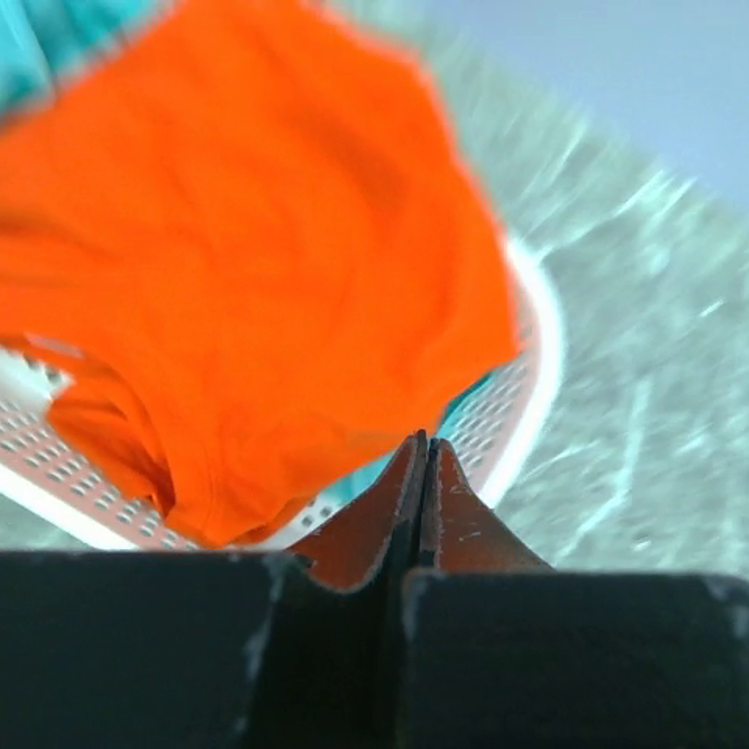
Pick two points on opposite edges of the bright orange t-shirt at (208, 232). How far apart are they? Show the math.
Real size ~ 23.6 cm
Edges: (95, 67), (366, 462)
Size in the image = sqrt((366 - 95)**2 + (462 - 67)**2) = 479 px
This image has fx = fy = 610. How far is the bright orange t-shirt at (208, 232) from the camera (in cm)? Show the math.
Distance from the camera = focal length * real size / size in the image = 610 * 23.6 / 479 = 30.1 cm
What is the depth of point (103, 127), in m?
0.282
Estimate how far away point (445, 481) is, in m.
0.111
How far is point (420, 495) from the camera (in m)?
0.106
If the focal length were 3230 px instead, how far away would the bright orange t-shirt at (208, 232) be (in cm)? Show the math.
Distance from the camera = focal length * real size / size in the image = 3230 * 23.6 / 479 = 159.1 cm
